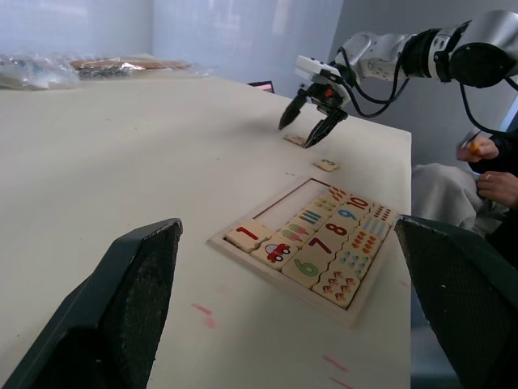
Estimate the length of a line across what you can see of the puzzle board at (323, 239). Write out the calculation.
Real size ≈ 12.9 cm
Edges: (263, 204), (378, 272)
Apparent size = √((378 − 263)² + (272 − 204)²) = 134 px
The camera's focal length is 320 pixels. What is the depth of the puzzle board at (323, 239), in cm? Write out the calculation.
Depth = focal length × real size / apparent size = 320 × 12.9 / 134 = 30.8 cm
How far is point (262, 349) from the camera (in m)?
0.193
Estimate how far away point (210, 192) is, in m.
0.343
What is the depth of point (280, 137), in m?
0.541
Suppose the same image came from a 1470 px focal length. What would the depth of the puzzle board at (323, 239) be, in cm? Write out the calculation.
Depth = focal length × real size / apparent size = 1470 × 12.9 / 134 = 141.5 cm
